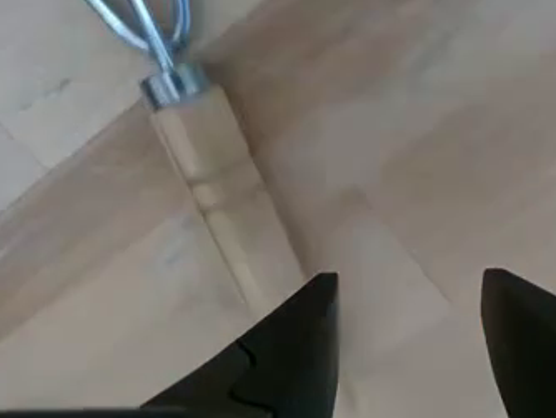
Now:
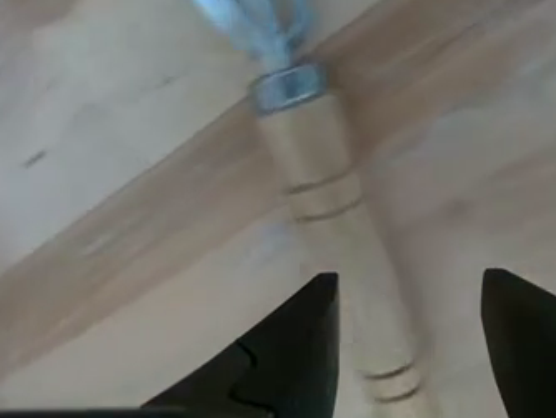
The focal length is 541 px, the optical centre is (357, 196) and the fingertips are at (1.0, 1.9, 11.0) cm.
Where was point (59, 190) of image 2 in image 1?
out of view
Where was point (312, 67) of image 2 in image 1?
[198, 65]
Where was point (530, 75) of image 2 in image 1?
[408, 68]
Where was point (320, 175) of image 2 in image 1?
[214, 168]
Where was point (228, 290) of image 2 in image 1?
[143, 290]
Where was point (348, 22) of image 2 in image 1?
[233, 23]
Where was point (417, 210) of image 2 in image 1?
[316, 200]
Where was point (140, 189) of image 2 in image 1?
[42, 193]
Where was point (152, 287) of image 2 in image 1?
[64, 292]
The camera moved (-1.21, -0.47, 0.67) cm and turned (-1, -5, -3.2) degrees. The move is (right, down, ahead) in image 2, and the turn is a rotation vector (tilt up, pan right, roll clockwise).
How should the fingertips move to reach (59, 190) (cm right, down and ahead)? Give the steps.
In image 1: out of view, so can't triangulate
Estimated depth ≈ 12.2 cm
Right of the camera = (x - centre x) · depth / focal length = (59 - 357) · 12.2 / 541 = -6.7 cm
Down from the camera = (y - centre y) · depth / focal length = (190 - 196) · 12.2 / 541 = -0.1 cm
From the fingertips = (right, down, depth) - fingertips = (-6.7, -0.1, 12.2) - (1.0, 1.9, 11.0) = (-7.7, -2.0, 1.2) cm
If I closed now, would that point be between the fingertips? no
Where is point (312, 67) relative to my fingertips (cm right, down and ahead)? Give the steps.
In image 1: (198, 65)
Lens distortion: small
Without the rotation = (198, 65) rotated by (1, 5, 3.2) degrees = (255, 51)
Shift in x = 255 - 312 = -57 px
Pixels from centre = 255 - 357 = -102 px
Depth = (focal length · move right - pixels from centre · move ahead) / shift = (541 · (-1.21) - (-102) · 0.67) / (-57) = (-654.61 - (-68.34)) / (-57) = -586.27 / (-57) = 10.3 cm
Right of the camera = (x - centre x) · depth / focal length = (312 - 357) · 10.3 / 541 = -0.9 cm
Down from the camera = (y - centre y) · depth / focal length = (67 - 196) · 10.3 / 541 = -2.5 cm
From the fingertips = (right, down, depth) - fingertips = (-0.9, -2.5, 10.3) - (1.0, 1.9, 11.0) = (-1.9, -4.4, -0.7) cm
If I closed now, would that point be between the fingertips? no
